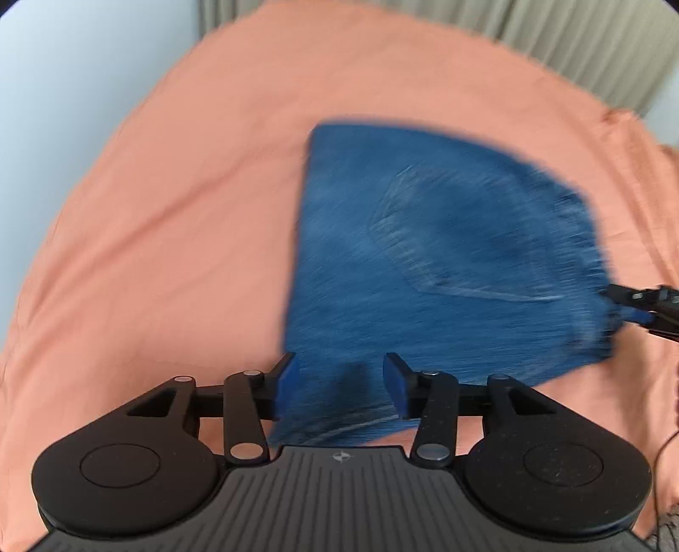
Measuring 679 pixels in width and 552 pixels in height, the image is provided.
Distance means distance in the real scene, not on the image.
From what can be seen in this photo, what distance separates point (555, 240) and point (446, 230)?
12.0 centimetres

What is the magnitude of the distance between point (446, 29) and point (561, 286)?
2.475 feet

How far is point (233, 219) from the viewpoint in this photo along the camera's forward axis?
0.225 meters

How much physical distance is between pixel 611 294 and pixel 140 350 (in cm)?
39.5

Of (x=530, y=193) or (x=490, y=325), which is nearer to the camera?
(x=490, y=325)

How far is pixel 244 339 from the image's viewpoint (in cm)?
18.7

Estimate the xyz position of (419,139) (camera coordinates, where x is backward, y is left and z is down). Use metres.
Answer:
(-0.258, -0.070, -0.133)

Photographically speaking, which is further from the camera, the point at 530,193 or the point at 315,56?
the point at 315,56

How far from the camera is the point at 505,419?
72mm

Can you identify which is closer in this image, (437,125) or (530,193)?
(530,193)

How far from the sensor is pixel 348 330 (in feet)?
0.599

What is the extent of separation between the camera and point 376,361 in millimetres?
178

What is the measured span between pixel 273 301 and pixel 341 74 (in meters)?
0.329

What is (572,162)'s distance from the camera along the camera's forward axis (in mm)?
410

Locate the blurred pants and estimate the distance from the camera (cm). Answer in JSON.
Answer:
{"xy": [424, 254], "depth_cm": 21.1}

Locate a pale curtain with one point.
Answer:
[551, 33]

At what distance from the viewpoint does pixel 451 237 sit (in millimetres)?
220

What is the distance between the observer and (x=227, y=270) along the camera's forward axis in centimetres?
20.6

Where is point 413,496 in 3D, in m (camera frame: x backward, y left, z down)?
(-0.048, -0.013, 0.038)
